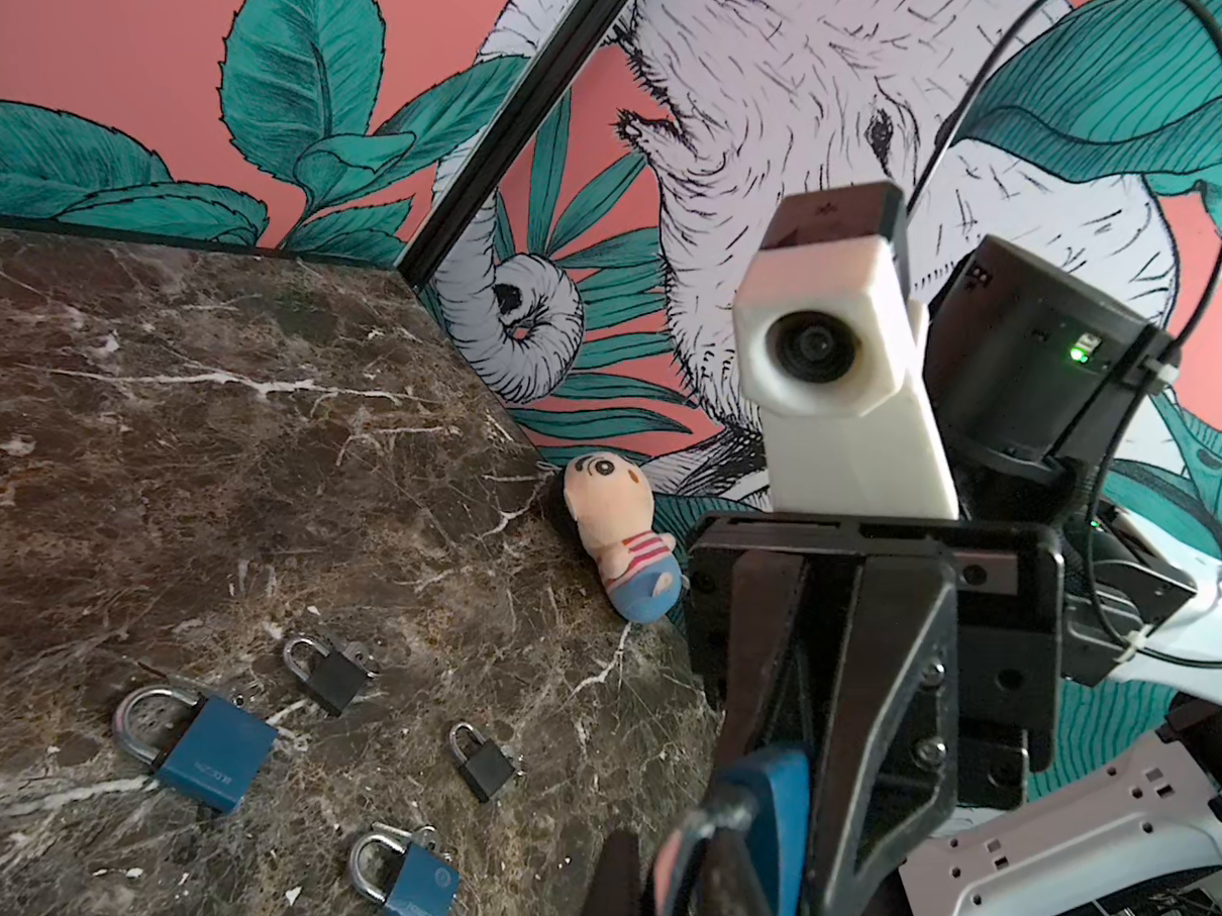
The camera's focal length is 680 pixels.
Question: Does the small blue padlock at (219, 753) have to move left or right to be centred horizontally in the picture?
Answer: right

Question: Measured from the camera's view, what's the offset of the black padlock at (334, 678) from the small blue padlock at (219, 753) in left/right, up/down and forward/back? (Unit: cm)
Answer: right by 2.1 cm / up by 1.5 cm / forward by 7.6 cm

